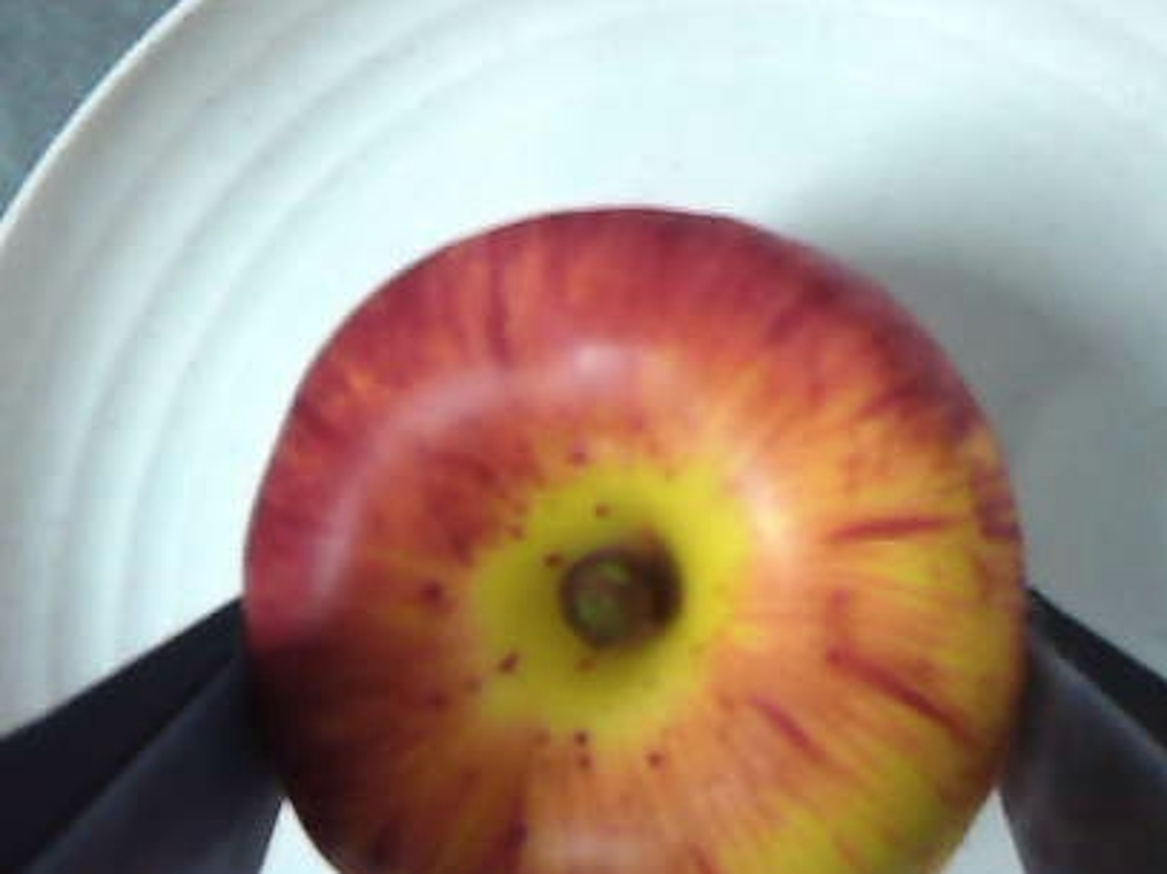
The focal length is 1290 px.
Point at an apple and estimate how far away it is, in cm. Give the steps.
Location: (632, 597)
Opposite edges: (250, 639), (1023, 560)
Size in the image = sqrt((1023 - 250)^2 + (639 - 560)^2) = 777 px
True size ≈ 6.2 cm
Distance = focal length * true size / size in the image = 1290 * 6.2 / 777 = 10.3 cm
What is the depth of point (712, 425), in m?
0.097
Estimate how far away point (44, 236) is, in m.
0.170
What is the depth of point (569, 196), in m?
0.173
